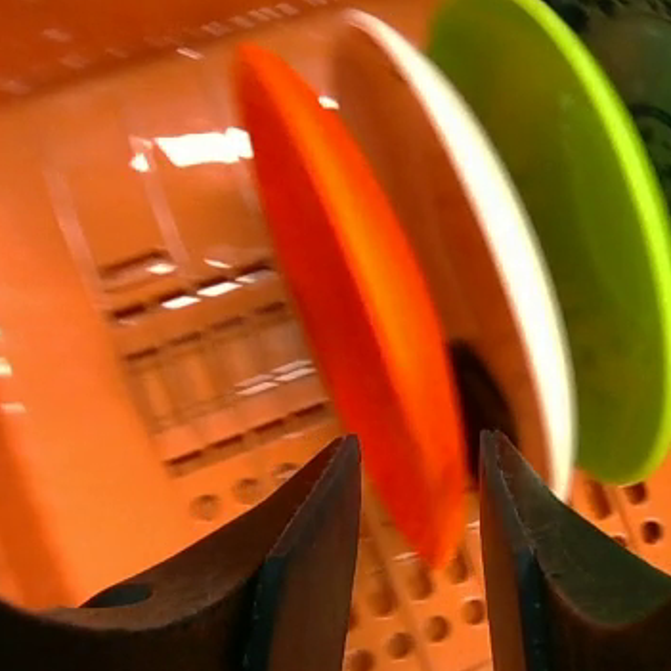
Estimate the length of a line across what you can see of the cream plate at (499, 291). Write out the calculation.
True span ≈ 11.3 cm
Edge pixels: (358, 10), (575, 458)
Span in the image = sqrt((575 - 358)^2 + (458 - 10)^2) = 498 px
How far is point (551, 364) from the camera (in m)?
0.156
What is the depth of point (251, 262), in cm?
27.7
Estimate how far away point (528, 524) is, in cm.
9.5
